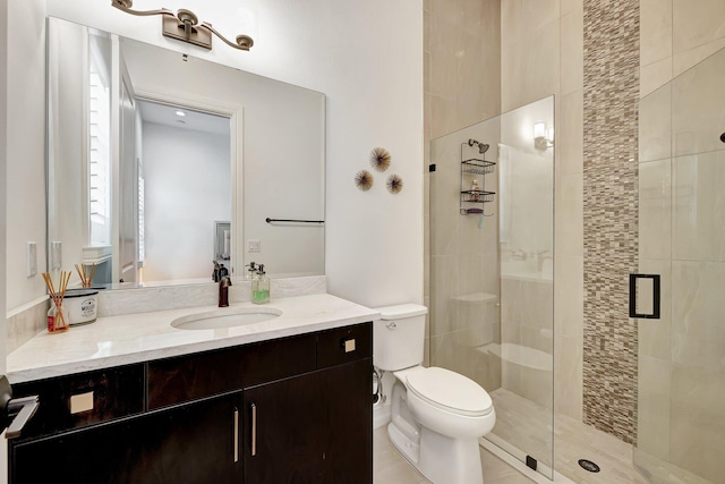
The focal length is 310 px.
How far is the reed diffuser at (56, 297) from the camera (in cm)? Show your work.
Edge pixels: (60, 271), (64, 331)
Physical span: about 20.2 cm
Span in the image = sqrt((64 - 60)^2 + (331 - 271)^2) = 60 px
Distance from the camera = focal length * physical span / span in the image = 310 * 20.2 / 60 = 104.4 cm
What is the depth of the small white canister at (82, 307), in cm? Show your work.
Edge pixels: (80, 288), (80, 325)
Physical span: about 13.3 cm
Span in the image = 325 - 288 = 37 px
Distance from the camera = focal length * physical span / span in the image = 310 * 13.3 / 37 = 111.4 cm
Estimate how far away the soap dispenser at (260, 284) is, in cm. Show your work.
Edge pixels: (260, 264), (260, 304)
Physical span: about 20.1 cm
Span in the image = 304 - 264 = 40 px
Distance from the camera = focal length * physical span / span in the image = 310 * 20.1 / 40 = 155.8 cm
